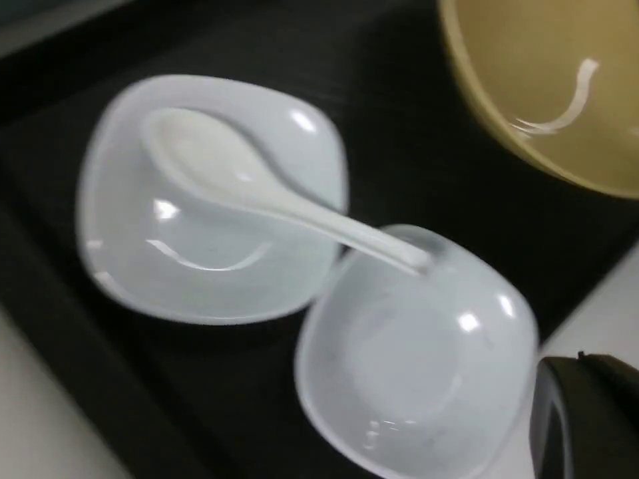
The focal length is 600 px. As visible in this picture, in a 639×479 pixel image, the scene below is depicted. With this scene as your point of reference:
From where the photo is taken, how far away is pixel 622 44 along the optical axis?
407 millimetres

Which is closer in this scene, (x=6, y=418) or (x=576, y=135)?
(x=6, y=418)

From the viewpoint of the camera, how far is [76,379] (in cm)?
28.6

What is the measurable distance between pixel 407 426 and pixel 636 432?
247mm

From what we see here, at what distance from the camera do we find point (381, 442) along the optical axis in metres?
0.311

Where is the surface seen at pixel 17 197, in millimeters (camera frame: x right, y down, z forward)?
(-147, -21, 306)

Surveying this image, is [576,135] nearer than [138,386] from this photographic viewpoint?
No

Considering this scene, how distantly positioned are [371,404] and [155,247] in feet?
0.457

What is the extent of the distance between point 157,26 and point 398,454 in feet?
0.883

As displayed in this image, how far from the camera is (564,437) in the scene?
0.088 metres

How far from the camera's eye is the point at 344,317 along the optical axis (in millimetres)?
325

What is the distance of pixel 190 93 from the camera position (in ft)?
1.085

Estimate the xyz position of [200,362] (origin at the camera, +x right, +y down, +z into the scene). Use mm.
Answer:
(-60, 62, 306)

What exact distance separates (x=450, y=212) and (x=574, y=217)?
0.092m

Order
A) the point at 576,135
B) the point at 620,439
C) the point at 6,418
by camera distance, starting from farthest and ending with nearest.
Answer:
1. the point at 576,135
2. the point at 6,418
3. the point at 620,439

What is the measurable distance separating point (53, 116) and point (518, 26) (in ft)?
0.990

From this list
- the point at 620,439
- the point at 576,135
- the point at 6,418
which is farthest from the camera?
the point at 576,135

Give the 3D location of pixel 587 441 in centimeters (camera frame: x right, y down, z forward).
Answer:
(3.8, 2.9, 8.4)

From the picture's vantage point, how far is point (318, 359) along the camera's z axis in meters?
0.314

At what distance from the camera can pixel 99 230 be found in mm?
301

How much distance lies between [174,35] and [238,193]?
0.332ft

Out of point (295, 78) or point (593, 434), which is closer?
point (593, 434)

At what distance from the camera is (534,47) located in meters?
0.414
